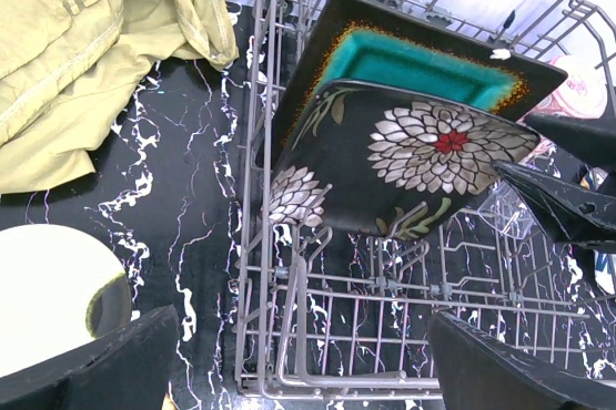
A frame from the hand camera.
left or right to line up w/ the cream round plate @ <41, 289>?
Left.
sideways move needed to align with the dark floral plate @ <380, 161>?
0.061 m to the right.
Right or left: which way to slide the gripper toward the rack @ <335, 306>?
Right.
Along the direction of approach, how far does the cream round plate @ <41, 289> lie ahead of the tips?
0.152 m.
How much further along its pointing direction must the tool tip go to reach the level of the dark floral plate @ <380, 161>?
0.236 m.
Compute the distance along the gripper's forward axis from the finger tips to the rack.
0.201 m.
